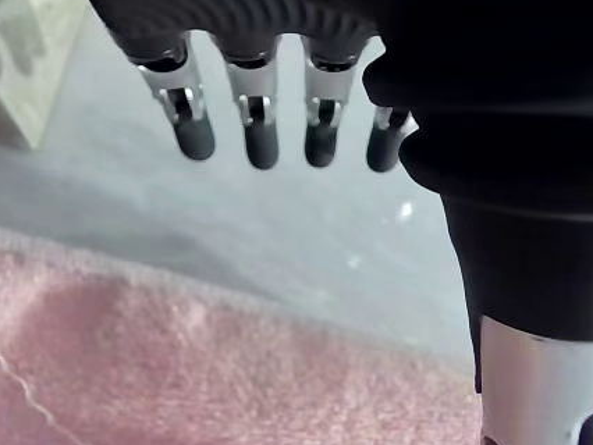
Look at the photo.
Question: How far from the camera would you say the spot at (574,341) is? Reply in plain English.
Answer: Seen from the camera, the spot at (574,341) lies at a depth of 2.3 inches.

Question: Is the spot at (586,376) or is the spot at (241,41) the farther one from the camera? Reply in plain English.
Answer: Of the spot at (586,376) and the spot at (241,41), the one farther from the camera is the spot at (241,41).

Question: How far from the camera would you say the spot at (518,345) is? Reply in plain English.
Answer: The spot at (518,345) has a depth from the camera of 2.6 inches.

Question: Who is nearer to the camera, the spot at (402,150) or the spot at (159,38)? Reply in plain English.
Answer: When the spot at (402,150) and the spot at (159,38) are compared by distance to the camera, the closer is the spot at (402,150).

Question: Has the spot at (402,89) got more than 5 inches of space between it and the camera? Write 1 for yes and 0 for no.
Answer: 0

